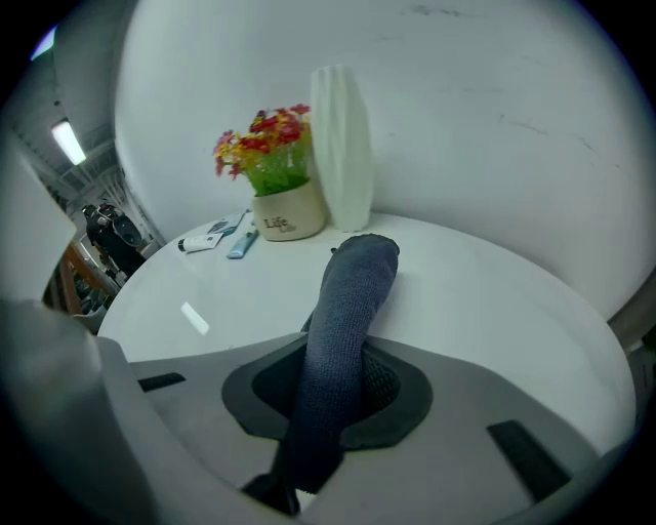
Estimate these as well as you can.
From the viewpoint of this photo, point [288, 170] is 18.7 cm away.
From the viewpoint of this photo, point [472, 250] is 16.1 cm away.
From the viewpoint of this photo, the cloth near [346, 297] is 9.3 cm away.
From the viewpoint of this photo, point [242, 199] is 38.8 cm away.
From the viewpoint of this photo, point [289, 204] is 20.8 cm away.
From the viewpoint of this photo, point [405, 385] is 4.8 cm away.
